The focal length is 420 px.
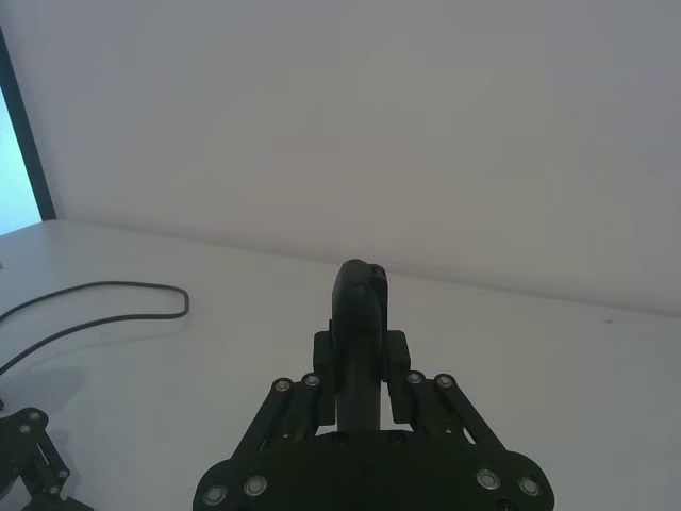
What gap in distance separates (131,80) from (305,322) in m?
0.435

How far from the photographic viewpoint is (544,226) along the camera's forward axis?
0.496 m

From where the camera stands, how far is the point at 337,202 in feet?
1.879

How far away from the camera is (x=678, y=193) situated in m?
0.437

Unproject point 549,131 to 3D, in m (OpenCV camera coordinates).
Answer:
(0.229, -0.135, 0.451)

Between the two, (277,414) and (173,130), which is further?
(173,130)

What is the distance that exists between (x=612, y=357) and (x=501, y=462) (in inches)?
15.58

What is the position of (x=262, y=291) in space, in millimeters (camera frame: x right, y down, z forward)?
(-96, 44, 526)

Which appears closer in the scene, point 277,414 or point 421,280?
point 277,414

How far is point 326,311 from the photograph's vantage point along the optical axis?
19.24 inches

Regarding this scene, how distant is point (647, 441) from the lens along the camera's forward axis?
0.335 meters

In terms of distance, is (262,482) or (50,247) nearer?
(262,482)

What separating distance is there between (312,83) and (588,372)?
17.24 inches

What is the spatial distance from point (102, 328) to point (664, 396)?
565mm

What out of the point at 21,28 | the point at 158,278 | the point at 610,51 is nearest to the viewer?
the point at 610,51

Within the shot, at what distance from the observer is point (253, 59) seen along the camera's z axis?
52.3 cm

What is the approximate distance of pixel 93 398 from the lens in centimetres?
37.0

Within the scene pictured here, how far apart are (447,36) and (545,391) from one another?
370 mm

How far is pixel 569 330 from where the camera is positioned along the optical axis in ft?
1.494

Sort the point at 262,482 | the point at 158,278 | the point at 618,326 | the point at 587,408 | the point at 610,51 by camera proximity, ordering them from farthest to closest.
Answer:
1. the point at 158,278
2. the point at 618,326
3. the point at 610,51
4. the point at 587,408
5. the point at 262,482

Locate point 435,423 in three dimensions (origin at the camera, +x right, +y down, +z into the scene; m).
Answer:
(0.030, 0.052, 0.130)

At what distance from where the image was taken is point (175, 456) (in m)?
0.319

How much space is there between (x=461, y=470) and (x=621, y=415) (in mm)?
342
